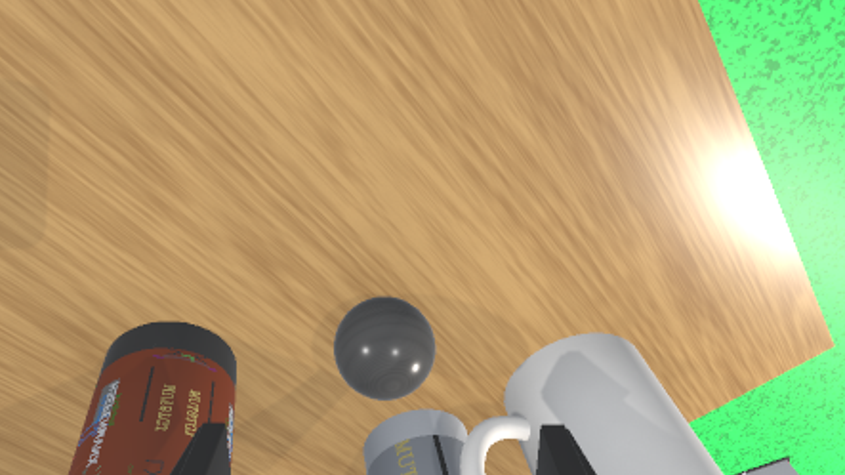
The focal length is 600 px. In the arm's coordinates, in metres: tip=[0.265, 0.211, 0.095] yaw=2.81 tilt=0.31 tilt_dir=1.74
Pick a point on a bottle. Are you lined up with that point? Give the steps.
Bottle: at (140, 449)
Spot straight below the gripper: (343, 228)
Offset right in the image ~ -0.072 m
Offset up in the image ~ -0.036 m
Image right, in the arm's axes = (cos(yaw), sin(yaw)) = (cos(2.81), sin(2.81)) = (-0.946, 0.326)
Image up, in the arm's axes = (-sin(yaw), cos(yaw)) = (-0.326, -0.946)
Move = offset right * image right + offset up * image up = -0.072 * (-0.946, 0.326) + (-0.036) * (-0.326, -0.946) = (0.080, 0.011) m
Target = tip + move = (0.265, 0.211) + (0.080, 0.011) = (0.345, 0.222) m
Length of the move = sqrt(0.080**2 + 0.011**2) = 0.081 m
Lined up (within 0.02 m)? 0.081 >= 0.02, so no
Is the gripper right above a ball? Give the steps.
Ball: at (384, 348)
Spot straight below the gripper: (343, 228)
Offset right in the image ~ 0.010 m
Offset up in the image ~ -0.030 m
Image right, in the arm's axes = (cos(yaw), sin(yaw)) = (cos(2.81), sin(2.81)) = (-0.946, 0.326)
Image up, in the arm's axes = (-sin(yaw), cos(yaw)) = (-0.326, -0.946)
Move = offset right * image right + offset up * image up = 0.010 * (-0.946, 0.326) + (-0.030) * (-0.326, -0.946) = (0.000, 0.032) m
Target = tip + move = (0.265, 0.211) + (0.000, 0.032) = (0.265, 0.243) m
Length of the move = sqrt(0.000**2 + 0.032**2) = 0.032 m
Lined up (within 0.02 m)? 0.032 >= 0.02, so no
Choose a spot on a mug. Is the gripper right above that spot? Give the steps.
Mug: at (628, 464)
Spot straight below the gripper: (343, 228)
Offset right in the image ~ 0.097 m
Offset up in the image ~ -0.073 m
Image right, in the arm's axes = (cos(yaw), sin(yaw)) = (cos(2.81), sin(2.81)) = (-0.946, 0.326)
Image up, in the arm's axes = (-sin(yaw), cos(yaw)) = (-0.326, -0.946)
Move = offset right * image right + offset up * image up = 0.097 * (-0.946, 0.326) + (-0.073) * (-0.326, -0.946) = (-0.068, 0.101) m
Target = tip + move = (0.265, 0.211) + (-0.068, 0.101) = (0.197, 0.312) m
Length of the move = sqrt((-0.068)**2 + 0.101**2) = 0.122 m
Lined up (within 0.02 m)? 0.122 >= 0.02, so no
